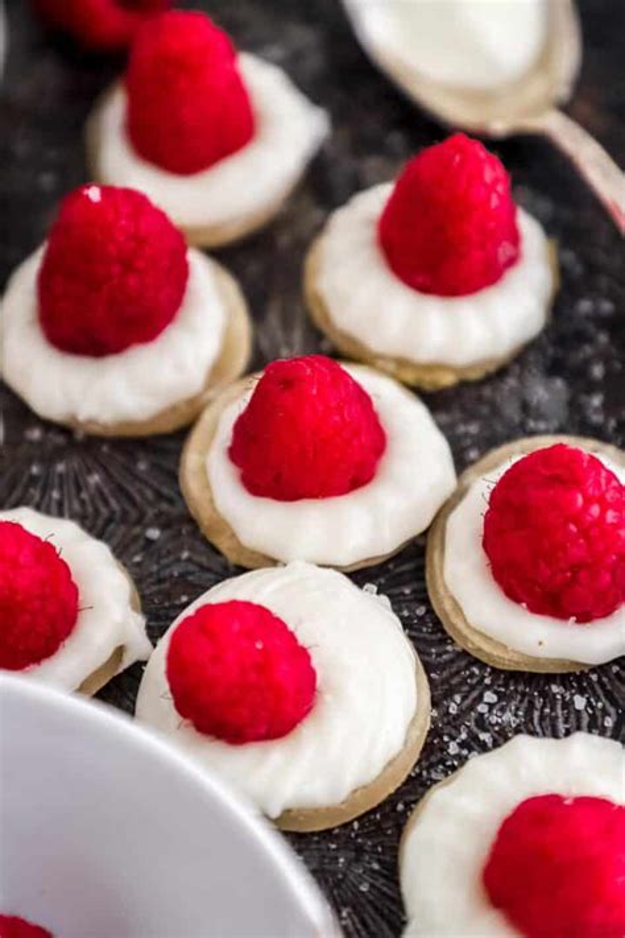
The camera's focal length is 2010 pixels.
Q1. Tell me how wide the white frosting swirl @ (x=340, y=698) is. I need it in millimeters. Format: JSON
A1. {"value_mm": 31}

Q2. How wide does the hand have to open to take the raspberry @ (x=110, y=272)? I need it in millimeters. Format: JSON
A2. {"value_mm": 20}

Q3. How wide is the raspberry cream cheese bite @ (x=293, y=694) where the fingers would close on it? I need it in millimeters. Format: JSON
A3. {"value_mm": 35}

